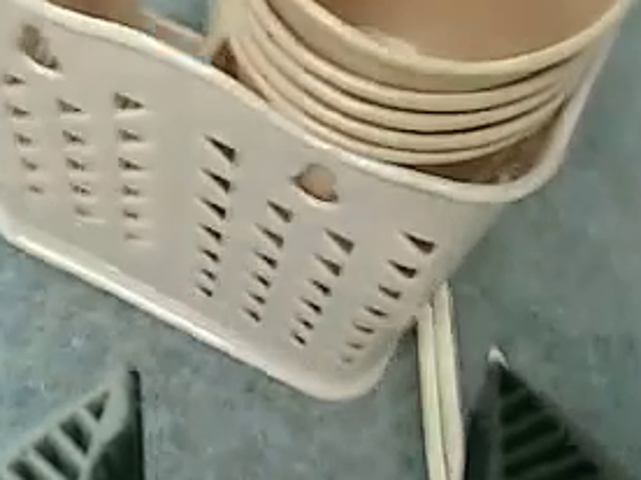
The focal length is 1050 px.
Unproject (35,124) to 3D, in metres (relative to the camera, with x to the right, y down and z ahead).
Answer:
(-0.072, -0.029, 0.263)

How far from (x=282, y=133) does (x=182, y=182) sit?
53 millimetres

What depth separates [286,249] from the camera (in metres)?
0.260

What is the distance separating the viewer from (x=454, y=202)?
0.204 metres

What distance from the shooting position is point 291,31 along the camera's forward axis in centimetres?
20.2

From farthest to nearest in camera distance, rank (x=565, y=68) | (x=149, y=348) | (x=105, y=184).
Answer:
(x=149, y=348) > (x=105, y=184) > (x=565, y=68)

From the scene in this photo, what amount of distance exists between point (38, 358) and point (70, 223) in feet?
0.162

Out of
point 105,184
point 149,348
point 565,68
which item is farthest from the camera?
point 149,348

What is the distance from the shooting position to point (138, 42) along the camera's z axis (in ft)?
0.678

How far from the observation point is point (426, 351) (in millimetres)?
349

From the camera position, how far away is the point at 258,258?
0.898 feet

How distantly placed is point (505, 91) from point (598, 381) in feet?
0.594

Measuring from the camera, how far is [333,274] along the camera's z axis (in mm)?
259

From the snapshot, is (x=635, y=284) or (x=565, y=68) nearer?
(x=565, y=68)

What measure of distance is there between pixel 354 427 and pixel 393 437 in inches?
0.52

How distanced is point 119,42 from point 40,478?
0.398 feet

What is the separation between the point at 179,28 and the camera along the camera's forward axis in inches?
15.07

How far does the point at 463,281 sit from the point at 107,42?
187 mm

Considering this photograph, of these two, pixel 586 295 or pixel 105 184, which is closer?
pixel 105 184

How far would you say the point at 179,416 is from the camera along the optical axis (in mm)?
338

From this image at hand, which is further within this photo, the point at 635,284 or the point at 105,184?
the point at 635,284

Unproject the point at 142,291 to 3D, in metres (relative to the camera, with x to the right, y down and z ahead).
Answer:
(-0.059, 0.017, 0.345)

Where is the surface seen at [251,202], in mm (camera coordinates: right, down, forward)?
(-16, -9, 244)
